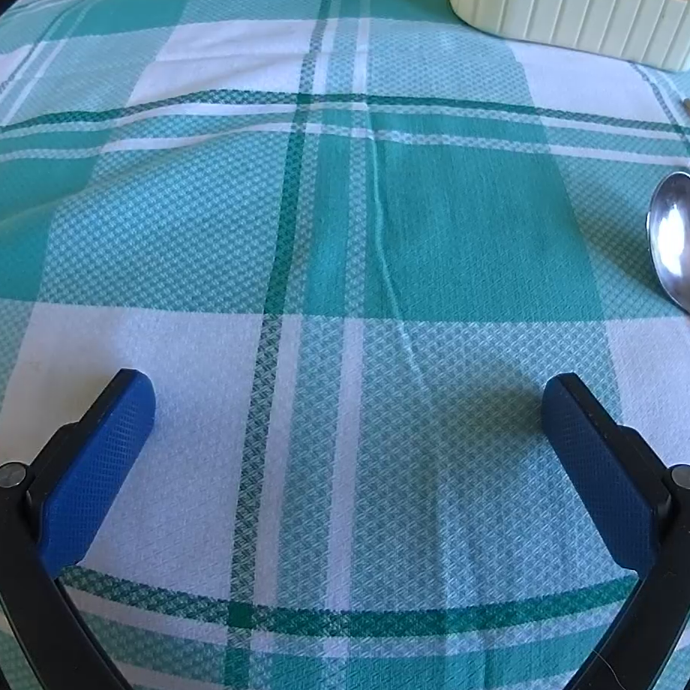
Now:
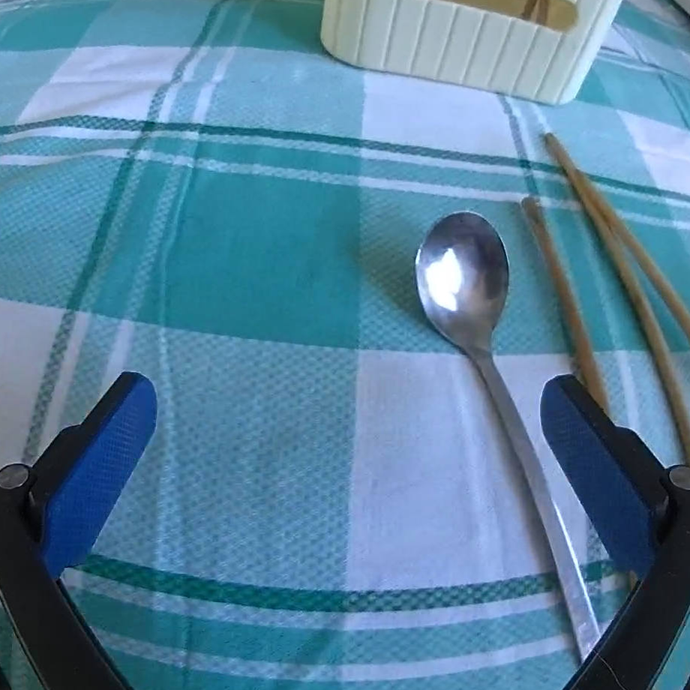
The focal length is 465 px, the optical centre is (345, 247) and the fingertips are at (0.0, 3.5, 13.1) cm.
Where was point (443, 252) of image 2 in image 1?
[667, 214]
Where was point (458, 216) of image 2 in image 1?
[674, 178]
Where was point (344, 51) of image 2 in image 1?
[485, 20]
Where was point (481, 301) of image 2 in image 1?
out of view
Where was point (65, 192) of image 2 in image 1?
[225, 174]
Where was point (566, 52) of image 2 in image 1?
out of view
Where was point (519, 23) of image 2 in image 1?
out of view
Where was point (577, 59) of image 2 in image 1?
out of view
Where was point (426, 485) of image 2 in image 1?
[686, 448]
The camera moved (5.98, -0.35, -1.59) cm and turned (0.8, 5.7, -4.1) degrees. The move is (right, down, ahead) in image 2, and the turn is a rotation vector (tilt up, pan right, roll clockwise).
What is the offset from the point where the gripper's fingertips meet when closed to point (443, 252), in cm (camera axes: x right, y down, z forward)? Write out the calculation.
Match in image 1: (667, 214)
Lens distortion: too large to triangulate
Estimated depth ≈ 14.7 cm
Right of the camera = (x - centre x) × depth / focal length = (443 - 345) × 14.7 / 465 = 3.1 cm
Down from the camera = (y - centre y) × depth / focal length = (252 - 247) × 14.7 / 465 = 0.2 cm
From the fingertips = (right, down, depth) - fingertips = (3.1, 0.2, 14.7) - (0.0, 3.5, 13.1) = (3.1, -3.3, 1.6) cm
If I closed now, would that point be between the fingertips? no
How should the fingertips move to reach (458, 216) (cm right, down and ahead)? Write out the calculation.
Match in image 1: (674, 178)
Lens distortion: too large to triangulate
Estimated depth ≈ 15.1 cm
Right of the camera = (x - centre x) × depth / focal length = (458 - 345) × 15.1 / 465 = 3.7 cm
Down from the camera = (y - centre y) × depth / focal length = (216 - 247) × 15.1 / 465 = -1.0 cm
From the fingertips = (right, down, depth) - fingertips = (3.7, -1.0, 15.1) - (0.0, 3.5, 13.1) = (3.7, -4.5, 2.0) cm
If I closed now, would that point be between the fingertips? no
